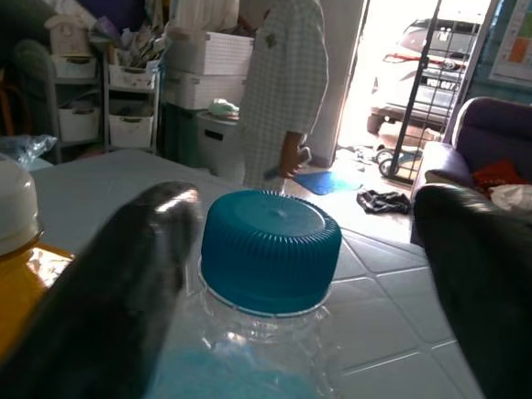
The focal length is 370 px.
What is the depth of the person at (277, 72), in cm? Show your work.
Real size ≈ 24.2 cm
Edges: (249, 69), (328, 78)
Size in pixels = √((328 − 249)² + (78 − 69)²) = 80 px
Distance from the camera = focal length × real size ÷ size in pixels = 370 × 24.2 ÷ 80 = 111.9 cm
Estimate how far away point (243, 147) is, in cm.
117.2
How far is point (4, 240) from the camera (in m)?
0.112
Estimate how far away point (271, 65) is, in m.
1.046
